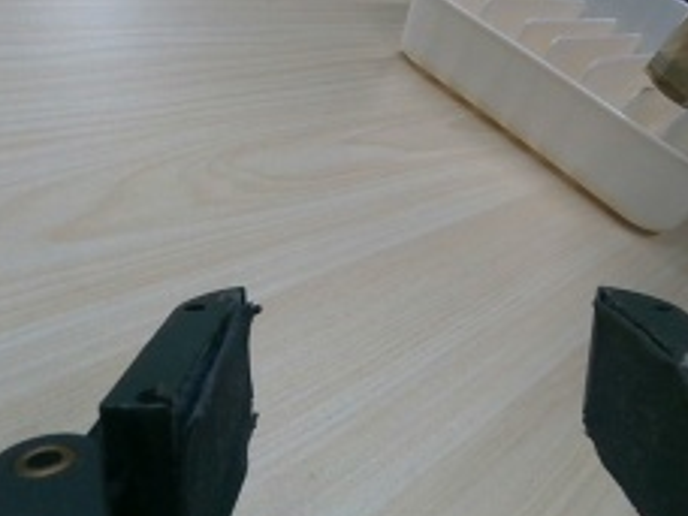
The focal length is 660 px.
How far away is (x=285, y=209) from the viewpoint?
0.278m

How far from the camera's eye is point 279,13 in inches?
17.41

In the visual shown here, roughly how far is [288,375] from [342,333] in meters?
0.031

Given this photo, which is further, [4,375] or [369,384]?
[369,384]

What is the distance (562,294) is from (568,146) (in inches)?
4.51

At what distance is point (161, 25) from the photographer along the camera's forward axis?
37.1 centimetres

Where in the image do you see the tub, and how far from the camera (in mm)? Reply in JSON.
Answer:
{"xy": [574, 110], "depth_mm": 363}

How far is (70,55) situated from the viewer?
31.4 cm

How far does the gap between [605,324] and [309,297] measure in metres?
0.157

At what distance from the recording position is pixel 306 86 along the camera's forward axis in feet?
1.227

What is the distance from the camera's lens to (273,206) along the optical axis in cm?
27.6

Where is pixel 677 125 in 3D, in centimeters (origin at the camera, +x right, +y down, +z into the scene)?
(20.9, -8.3, 40.5)

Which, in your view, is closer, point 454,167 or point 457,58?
point 454,167

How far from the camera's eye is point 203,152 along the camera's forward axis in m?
0.290

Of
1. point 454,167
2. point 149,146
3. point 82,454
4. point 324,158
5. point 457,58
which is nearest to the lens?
point 82,454

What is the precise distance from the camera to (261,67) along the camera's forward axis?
0.373 meters

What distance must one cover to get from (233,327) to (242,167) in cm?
21.0

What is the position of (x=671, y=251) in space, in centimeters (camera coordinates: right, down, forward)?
(18.7, -0.3, 36.7)
